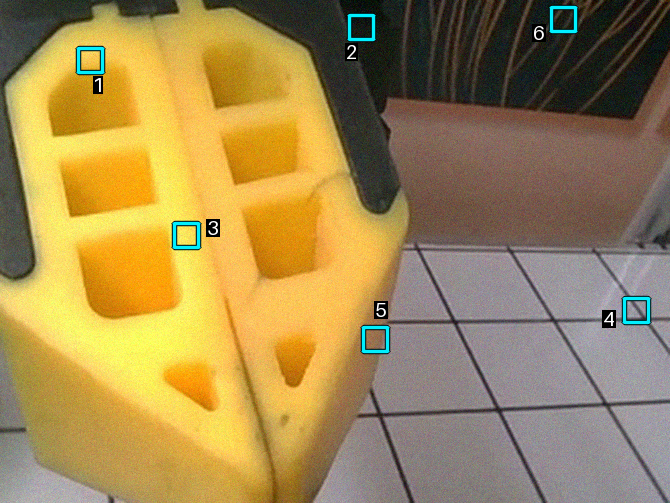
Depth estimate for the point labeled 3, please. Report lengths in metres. The camera is 0.091 metres from the point labeled 3.
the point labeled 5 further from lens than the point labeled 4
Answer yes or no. No.
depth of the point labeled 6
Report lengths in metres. 0.763 metres or so.
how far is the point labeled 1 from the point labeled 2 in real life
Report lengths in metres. Around 0.067 metres.
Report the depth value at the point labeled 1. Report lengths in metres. Close to 0.100 metres.
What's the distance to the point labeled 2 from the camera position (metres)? Maybe 0.154 metres.
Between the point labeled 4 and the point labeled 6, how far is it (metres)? approx 0.279 metres
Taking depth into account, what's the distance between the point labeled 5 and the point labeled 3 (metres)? Close to 0.027 metres.
